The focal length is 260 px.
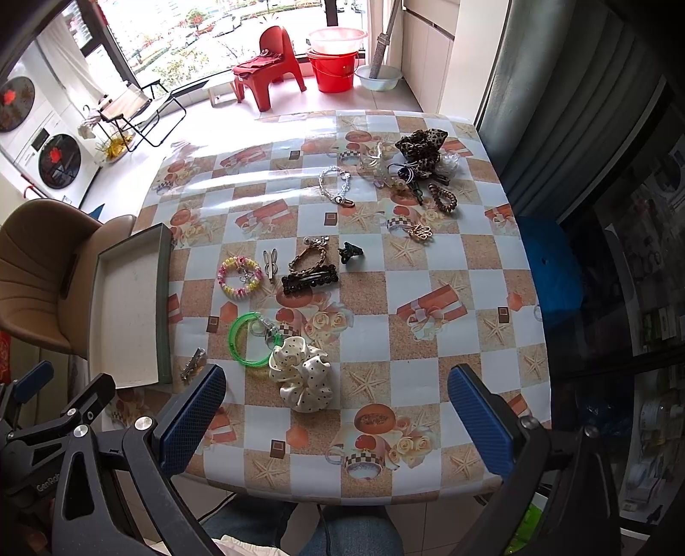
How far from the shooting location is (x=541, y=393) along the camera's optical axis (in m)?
0.288

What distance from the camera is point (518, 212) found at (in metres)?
0.579

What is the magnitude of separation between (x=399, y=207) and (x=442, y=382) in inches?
11.01

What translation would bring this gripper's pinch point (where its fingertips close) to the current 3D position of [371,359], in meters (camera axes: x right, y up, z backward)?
(0.046, -0.052, -0.207)

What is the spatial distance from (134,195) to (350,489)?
1.931m

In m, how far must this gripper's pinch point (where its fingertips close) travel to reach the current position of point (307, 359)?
0.187

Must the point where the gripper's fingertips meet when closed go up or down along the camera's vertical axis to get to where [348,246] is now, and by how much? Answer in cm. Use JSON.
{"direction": "up", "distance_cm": 9.9}

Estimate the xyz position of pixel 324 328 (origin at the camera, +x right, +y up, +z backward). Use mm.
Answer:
(-15, -50, -355)

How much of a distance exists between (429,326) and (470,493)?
265 mm

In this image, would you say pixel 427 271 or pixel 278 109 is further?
pixel 278 109

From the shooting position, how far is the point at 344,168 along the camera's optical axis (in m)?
0.448

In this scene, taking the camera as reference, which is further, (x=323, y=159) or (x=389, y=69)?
(x=389, y=69)

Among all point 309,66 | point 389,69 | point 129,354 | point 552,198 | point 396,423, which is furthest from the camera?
point 309,66

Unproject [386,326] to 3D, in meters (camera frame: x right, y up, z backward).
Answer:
(0.068, -0.047, -0.350)

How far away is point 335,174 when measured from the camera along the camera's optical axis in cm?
44.4

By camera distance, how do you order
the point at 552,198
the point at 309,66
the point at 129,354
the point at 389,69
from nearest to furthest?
the point at 129,354 < the point at 552,198 < the point at 389,69 < the point at 309,66

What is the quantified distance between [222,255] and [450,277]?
14.27 inches

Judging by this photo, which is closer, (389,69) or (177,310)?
(177,310)

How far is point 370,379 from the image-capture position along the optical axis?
1.075 ft

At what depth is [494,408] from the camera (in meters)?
0.071

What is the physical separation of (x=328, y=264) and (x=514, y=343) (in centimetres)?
30.8

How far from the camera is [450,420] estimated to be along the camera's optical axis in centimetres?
29.7

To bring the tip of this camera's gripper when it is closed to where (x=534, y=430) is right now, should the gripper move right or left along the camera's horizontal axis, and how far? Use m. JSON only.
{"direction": "right", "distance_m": 0.061}

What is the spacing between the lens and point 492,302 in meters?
0.347

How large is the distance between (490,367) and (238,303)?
1.249 ft

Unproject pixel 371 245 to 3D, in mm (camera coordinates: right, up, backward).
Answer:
(55, 70, -392)

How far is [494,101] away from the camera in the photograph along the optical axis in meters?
0.368
